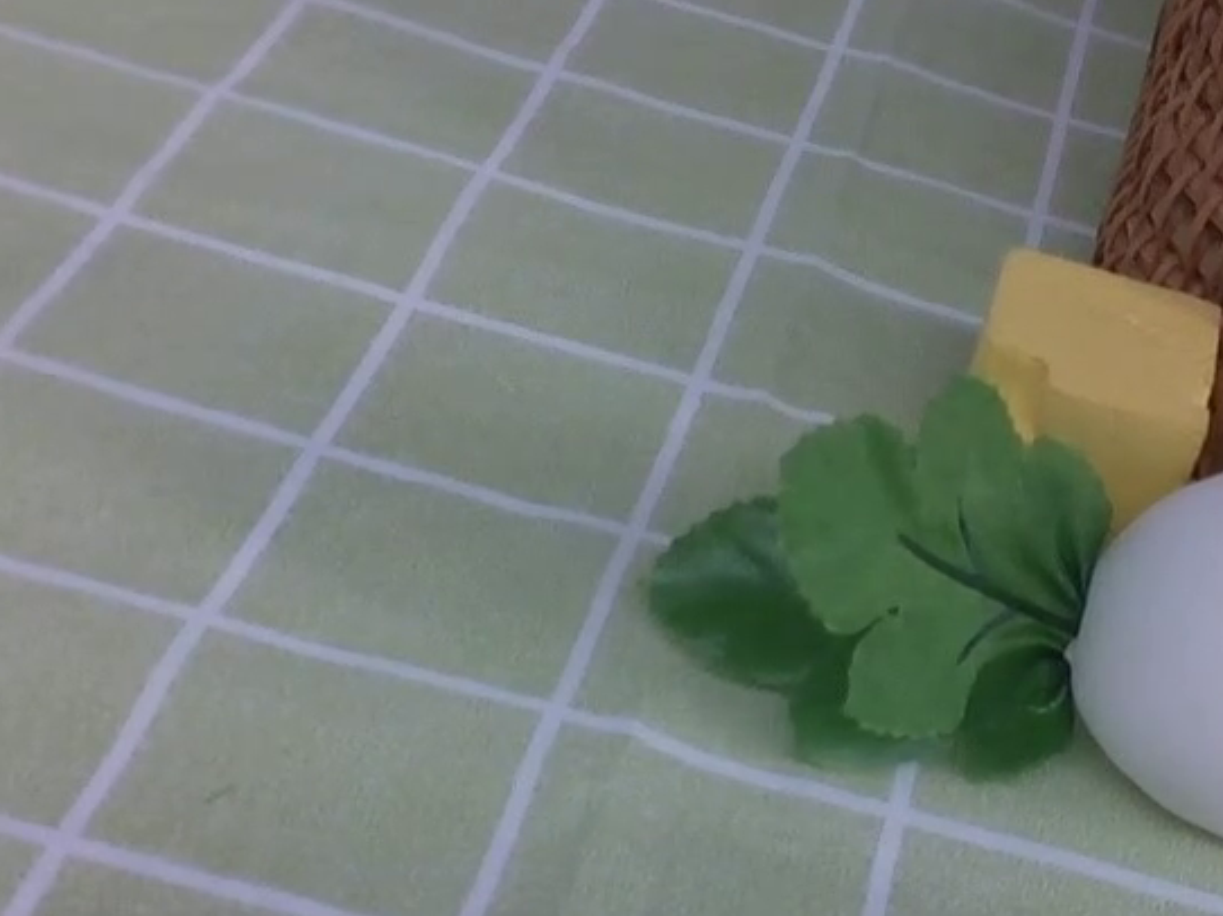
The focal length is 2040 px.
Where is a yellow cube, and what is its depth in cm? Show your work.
Location: (1097, 341)
Edge pixels: (975, 358), (1208, 430)
Apparent span = √((1208 - 975)² + (430 - 358)²) = 244 px
True span ≈ 3.4 cm
Depth = focal length · true span / apparent span = 2040 · 3.4 / 244 = 28.4 cm
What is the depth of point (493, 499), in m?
0.289
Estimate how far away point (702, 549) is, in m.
0.271
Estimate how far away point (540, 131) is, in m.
0.359
